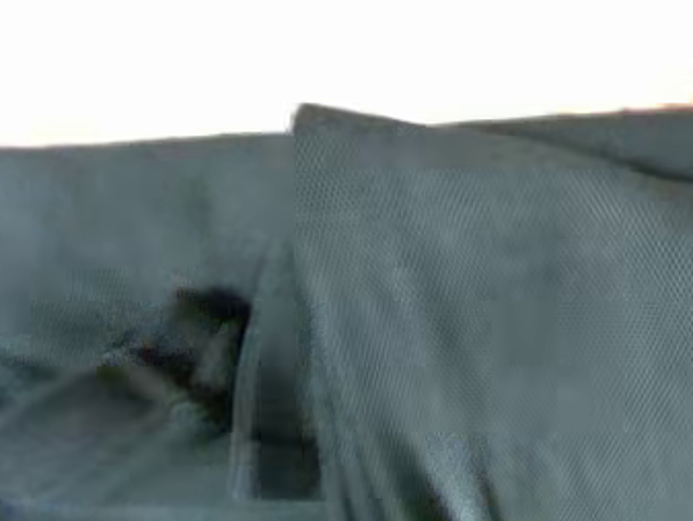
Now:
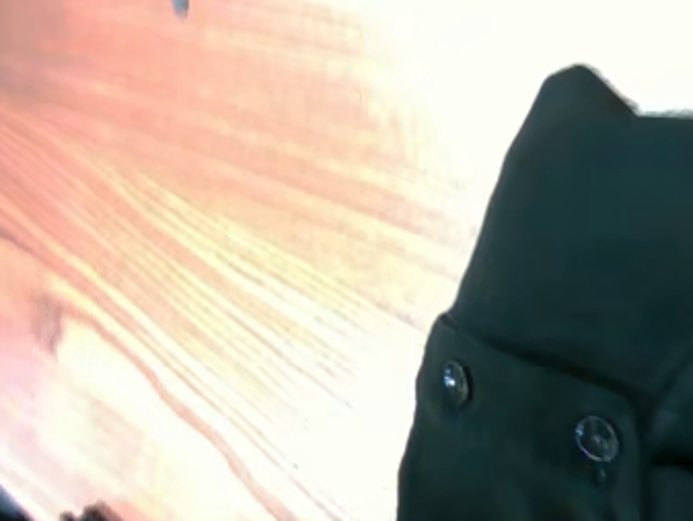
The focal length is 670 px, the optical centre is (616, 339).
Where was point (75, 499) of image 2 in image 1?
out of view
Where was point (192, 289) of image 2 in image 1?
out of view
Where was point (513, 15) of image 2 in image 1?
out of view
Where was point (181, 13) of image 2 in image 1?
out of view
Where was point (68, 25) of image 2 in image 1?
out of view
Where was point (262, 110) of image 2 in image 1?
out of view
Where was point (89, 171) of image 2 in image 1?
out of view
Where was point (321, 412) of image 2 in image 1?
out of view
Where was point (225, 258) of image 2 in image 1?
out of view
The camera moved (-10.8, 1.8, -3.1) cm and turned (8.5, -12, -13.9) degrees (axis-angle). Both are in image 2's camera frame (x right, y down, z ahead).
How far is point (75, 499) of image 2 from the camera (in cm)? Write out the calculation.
Same point in image 1: out of view, so can't triangulate
Depth by eye ≈ 46.1 cm
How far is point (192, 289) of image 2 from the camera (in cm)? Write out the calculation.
Same point in image 1: out of view, so can't triangulate
Depth by eye ≈ 37.2 cm
